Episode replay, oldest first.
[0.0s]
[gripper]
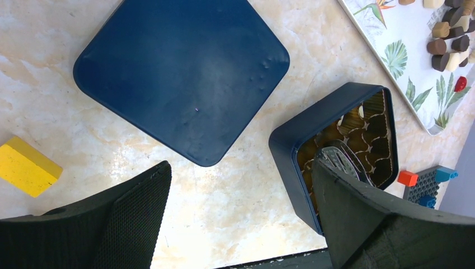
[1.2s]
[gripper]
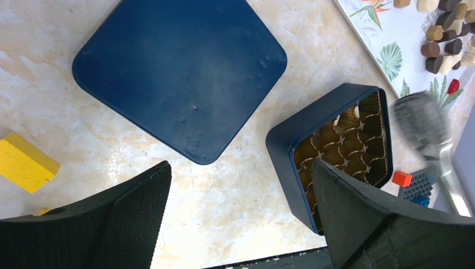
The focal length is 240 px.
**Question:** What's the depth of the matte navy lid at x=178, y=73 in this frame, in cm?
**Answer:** 26.5 centimetres.

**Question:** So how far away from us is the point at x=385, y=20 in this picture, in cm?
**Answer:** 38.5 centimetres.

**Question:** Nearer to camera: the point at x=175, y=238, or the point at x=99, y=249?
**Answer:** The point at x=99, y=249.

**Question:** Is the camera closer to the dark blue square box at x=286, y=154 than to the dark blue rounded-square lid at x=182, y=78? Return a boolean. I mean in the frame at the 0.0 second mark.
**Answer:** False

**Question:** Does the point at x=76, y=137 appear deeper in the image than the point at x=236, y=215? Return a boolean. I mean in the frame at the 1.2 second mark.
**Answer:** False

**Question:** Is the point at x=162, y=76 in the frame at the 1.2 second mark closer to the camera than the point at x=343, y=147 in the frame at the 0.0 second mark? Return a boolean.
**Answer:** True

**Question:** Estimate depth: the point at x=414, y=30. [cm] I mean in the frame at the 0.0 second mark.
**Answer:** 40.9 centimetres.

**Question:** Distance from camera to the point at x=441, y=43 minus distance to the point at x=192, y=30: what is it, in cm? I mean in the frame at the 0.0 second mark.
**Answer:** 17.2 centimetres.

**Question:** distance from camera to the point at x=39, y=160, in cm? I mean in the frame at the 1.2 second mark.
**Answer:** 21.9 centimetres.

